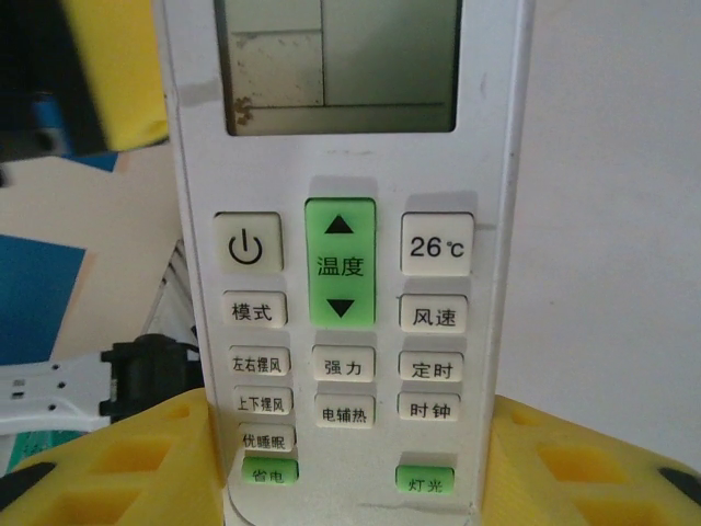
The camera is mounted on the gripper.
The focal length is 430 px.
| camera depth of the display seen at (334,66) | 6.3cm |
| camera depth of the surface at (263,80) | 6.4cm |
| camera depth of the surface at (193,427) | 7.4cm |
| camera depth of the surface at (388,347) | 7.4cm |
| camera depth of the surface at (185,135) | 6.7cm |
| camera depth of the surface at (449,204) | 6.6cm |
